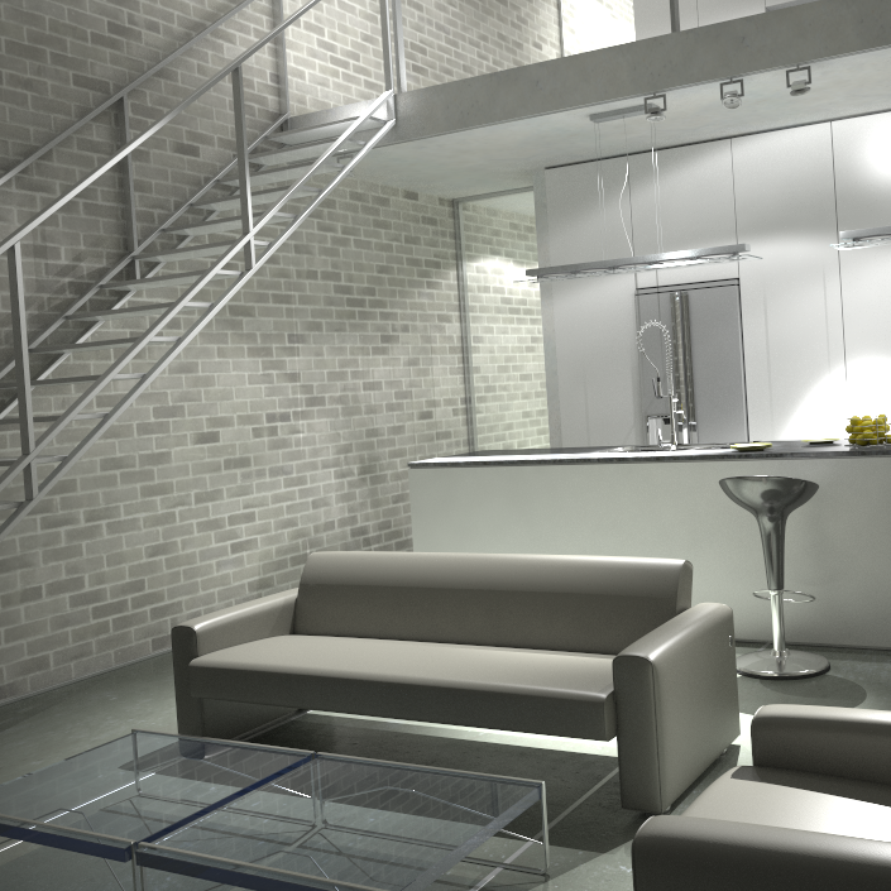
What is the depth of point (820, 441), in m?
6.128
